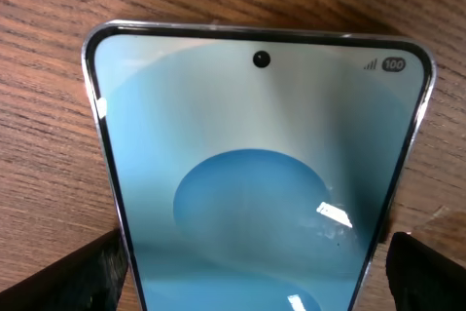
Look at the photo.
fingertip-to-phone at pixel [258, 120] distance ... 45 millimetres
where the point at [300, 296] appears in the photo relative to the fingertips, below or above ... below
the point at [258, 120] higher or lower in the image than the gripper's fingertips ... higher
